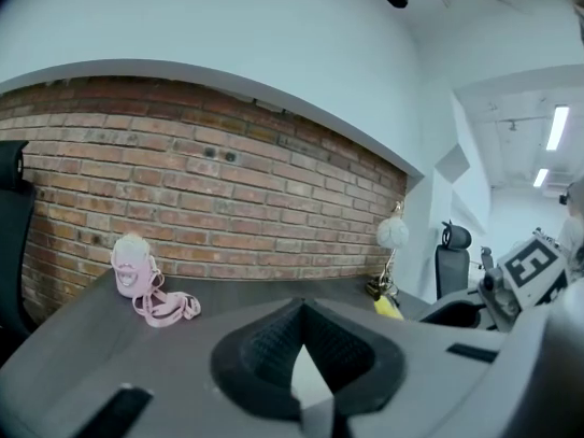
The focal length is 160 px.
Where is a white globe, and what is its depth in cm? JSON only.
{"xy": [393, 231], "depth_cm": 57.1}
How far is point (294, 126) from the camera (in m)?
0.612
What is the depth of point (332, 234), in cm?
75.1
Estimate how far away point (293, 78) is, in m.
0.448
